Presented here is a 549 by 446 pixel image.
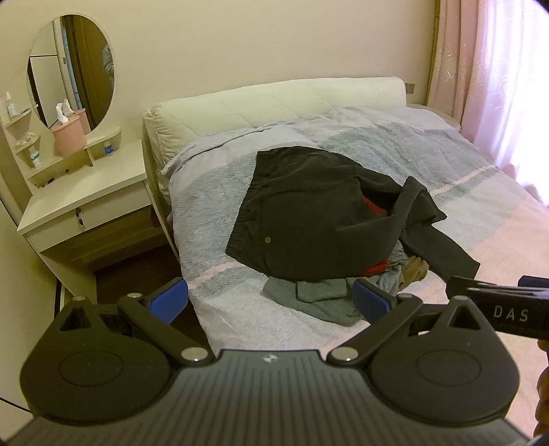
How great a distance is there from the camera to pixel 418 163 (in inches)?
32.84

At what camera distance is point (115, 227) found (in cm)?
111.6

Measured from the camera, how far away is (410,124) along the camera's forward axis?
1001mm

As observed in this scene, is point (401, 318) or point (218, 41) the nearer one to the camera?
point (401, 318)

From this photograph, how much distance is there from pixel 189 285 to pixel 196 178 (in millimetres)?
339

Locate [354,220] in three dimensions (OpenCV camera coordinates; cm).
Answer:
(17.3, 0.7, 51.8)

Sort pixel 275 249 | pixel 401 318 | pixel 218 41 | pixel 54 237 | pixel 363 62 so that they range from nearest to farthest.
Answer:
pixel 401 318
pixel 275 249
pixel 54 237
pixel 218 41
pixel 363 62

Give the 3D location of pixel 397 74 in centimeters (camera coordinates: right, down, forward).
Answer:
(87.9, -99.2, 143.1)

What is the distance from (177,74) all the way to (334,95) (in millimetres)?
724

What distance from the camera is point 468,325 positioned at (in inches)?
2.58

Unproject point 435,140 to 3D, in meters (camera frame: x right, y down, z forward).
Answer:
(0.732, -0.338, 0.937)

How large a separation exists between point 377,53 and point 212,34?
102.9cm

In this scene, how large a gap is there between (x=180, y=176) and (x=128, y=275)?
817 millimetres

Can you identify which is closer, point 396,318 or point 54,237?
point 396,318

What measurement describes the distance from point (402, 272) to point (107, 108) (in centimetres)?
118.3

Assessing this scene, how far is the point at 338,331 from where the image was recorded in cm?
48.9

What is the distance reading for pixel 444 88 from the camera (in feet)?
4.850

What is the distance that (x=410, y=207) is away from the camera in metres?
0.588

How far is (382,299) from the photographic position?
98mm

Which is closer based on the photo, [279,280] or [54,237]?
[279,280]

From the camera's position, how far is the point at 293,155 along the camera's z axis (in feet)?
2.431

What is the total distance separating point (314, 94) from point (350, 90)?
0.229m

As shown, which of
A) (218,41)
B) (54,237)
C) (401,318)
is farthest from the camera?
(218,41)
